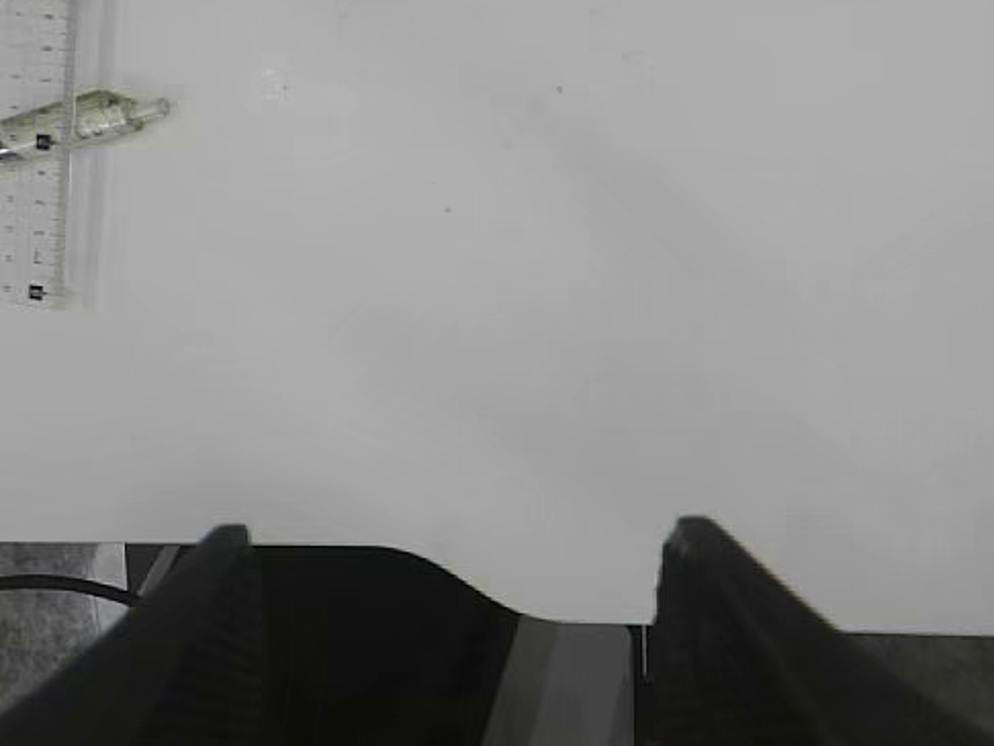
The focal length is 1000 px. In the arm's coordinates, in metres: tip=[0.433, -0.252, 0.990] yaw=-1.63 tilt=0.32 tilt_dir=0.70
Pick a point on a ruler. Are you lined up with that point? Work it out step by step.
Ruler: at (29, 215)
Where the gripper would land: (582, 296)
Error right in the picture ~ -0.185 m
Error up in the picture ~ 0.022 m
Picture right, in the arm's axes = (cos(yaw), sin(yaw)) = (cos(-1.63), sin(-1.63)) = (-0.059, -0.998)
Picture up, in the arm's axes = (-sin(yaw), cos(yaw)) = (0.998, -0.059)
Move = error right * picture right + error up * picture up = -0.185 * (-0.059, -0.998) + 0.022 * (0.998, -0.059) = (0.033, 0.183) m
New position = tip + move = (0.433, -0.252) + (0.033, 0.183) = (0.466, -0.069) m
Length of the move = sqrt(0.033**2 + 0.183**2) = 0.186 m
Lined up (within 0.02 m)? 0.186 >= 0.02, so no
